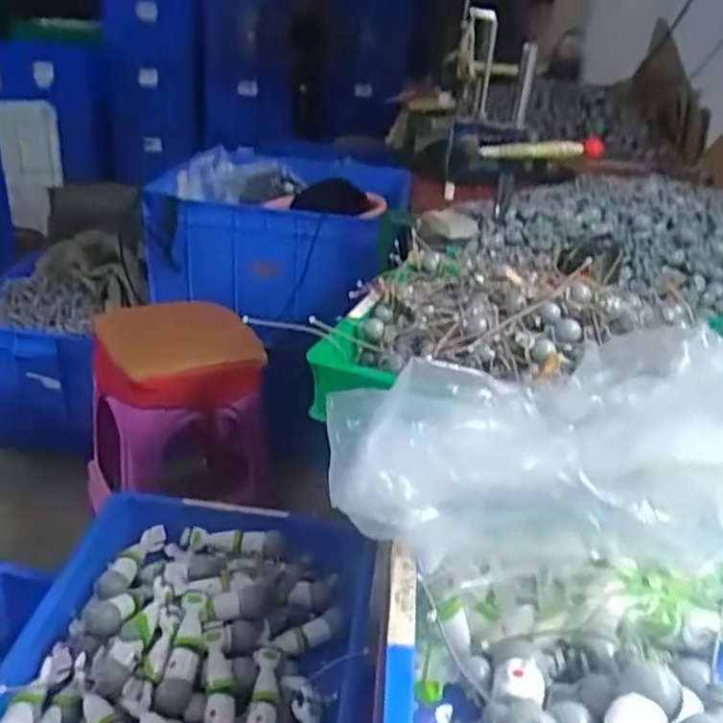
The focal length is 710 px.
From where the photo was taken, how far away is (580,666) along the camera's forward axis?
484 mm

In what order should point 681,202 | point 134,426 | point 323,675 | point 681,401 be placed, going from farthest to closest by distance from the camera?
1. point 134,426
2. point 681,202
3. point 323,675
4. point 681,401

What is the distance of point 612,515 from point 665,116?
2182mm

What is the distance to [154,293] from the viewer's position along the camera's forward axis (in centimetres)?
183.8

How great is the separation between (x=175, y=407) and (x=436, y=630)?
1.00 metres

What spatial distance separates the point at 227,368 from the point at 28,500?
36.91 inches

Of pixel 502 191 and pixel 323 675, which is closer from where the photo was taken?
pixel 323 675

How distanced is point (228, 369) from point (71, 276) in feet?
3.06

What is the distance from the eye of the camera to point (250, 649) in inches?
32.22

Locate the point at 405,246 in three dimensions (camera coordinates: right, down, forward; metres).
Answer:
(0.064, -0.169, 1.052)

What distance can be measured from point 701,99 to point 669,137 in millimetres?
206

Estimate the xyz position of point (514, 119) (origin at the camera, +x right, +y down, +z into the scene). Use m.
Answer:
(0.279, -0.442, 1.301)

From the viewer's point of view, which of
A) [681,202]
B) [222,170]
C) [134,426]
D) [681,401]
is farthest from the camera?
[222,170]

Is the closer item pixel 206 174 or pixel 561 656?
pixel 561 656

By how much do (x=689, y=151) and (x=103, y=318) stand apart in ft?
6.11

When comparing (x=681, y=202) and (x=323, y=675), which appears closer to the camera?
(x=323, y=675)

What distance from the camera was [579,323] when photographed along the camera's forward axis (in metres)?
0.76

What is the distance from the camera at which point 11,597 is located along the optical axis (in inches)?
37.19

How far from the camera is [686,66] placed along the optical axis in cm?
207.1

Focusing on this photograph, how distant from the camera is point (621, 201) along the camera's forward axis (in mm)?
1317

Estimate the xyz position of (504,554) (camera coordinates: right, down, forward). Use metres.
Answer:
(0.109, 0.147, 0.543)

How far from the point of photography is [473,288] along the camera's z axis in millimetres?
866

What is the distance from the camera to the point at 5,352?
1.77 metres
